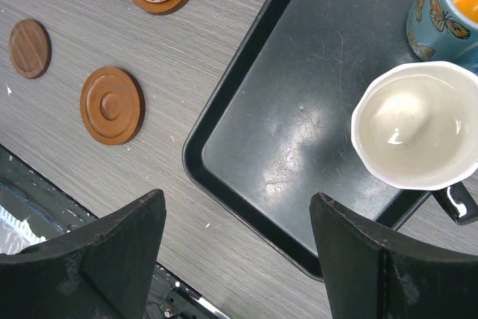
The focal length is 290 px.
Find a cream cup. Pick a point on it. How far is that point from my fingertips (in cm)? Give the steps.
Where the fingertips would meet: at (236, 198), depth ≈ 14.9 cm
Cream cup: at (425, 126), depth ≈ 26.7 cm
Ahead = object depth - fingertip depth = 26.7 - 14.9 = 11.8 cm
Right of the fingertips ≈ 17.4 cm
Down from the fingertips ≈ -5.2 cm
Total distance = √(ahead² + right² + down²) = √(11.8² + 17.4² + (-5.2)²) = 21.7 cm
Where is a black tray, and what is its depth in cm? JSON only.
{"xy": [277, 152], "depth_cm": 33.6}
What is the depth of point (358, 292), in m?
0.089
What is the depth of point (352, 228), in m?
0.094
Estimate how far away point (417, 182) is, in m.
0.194
